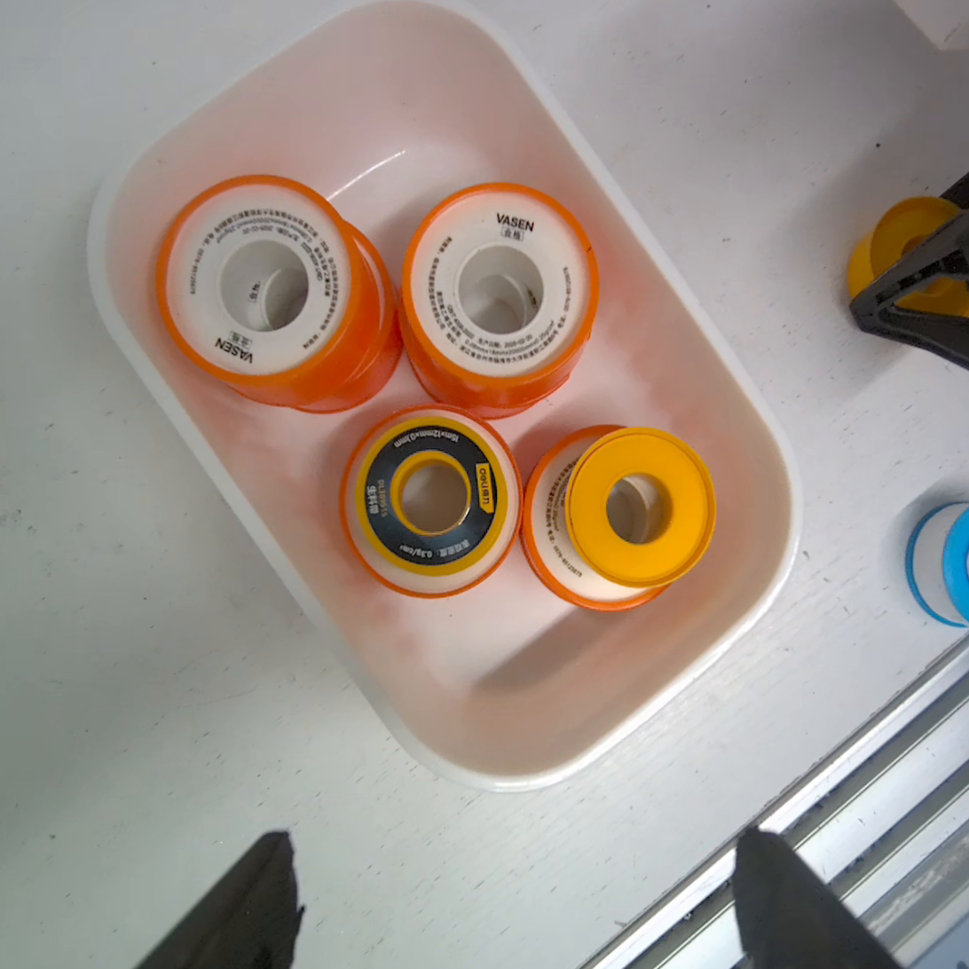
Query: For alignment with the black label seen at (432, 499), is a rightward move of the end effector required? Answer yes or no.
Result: no
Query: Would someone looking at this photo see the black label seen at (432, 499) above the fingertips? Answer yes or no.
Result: yes
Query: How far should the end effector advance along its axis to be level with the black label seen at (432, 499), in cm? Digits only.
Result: 14.7
